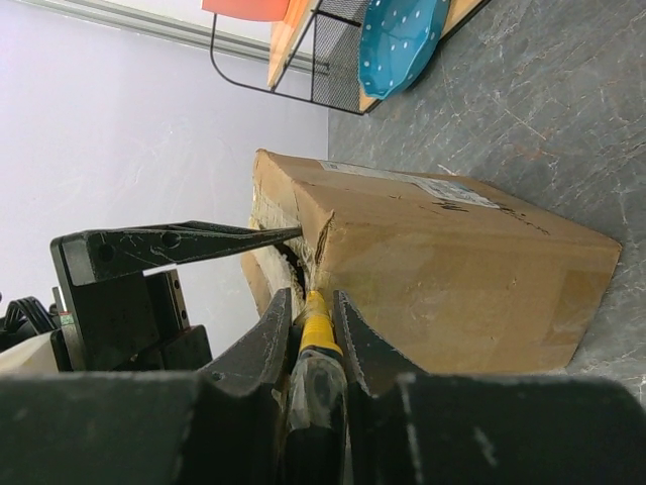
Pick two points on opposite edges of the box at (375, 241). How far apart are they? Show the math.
Physical size ≈ 25.9 cm
Endpoints: (253, 190), (585, 331)
Size in the image = sqrt((585 - 253)^2 + (331 - 190)^2) = 361 px
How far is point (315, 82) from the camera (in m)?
0.902
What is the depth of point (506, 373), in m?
0.260
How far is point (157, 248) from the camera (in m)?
0.188
